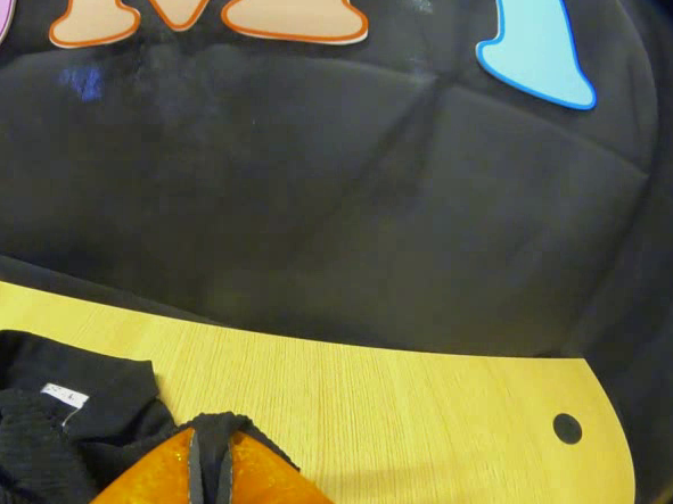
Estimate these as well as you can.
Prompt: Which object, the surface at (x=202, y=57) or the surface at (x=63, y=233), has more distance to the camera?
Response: The surface at (x=63, y=233)

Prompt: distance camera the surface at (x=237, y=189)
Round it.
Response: 0.39m

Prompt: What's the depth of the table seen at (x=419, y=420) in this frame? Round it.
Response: 0.30m

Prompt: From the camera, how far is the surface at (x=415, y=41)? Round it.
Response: 0.34m

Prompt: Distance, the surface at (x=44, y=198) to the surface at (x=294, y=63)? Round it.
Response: 0.36m

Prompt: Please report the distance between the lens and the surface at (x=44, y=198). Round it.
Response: 0.37m

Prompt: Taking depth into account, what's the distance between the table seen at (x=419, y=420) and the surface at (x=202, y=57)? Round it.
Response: 0.45m

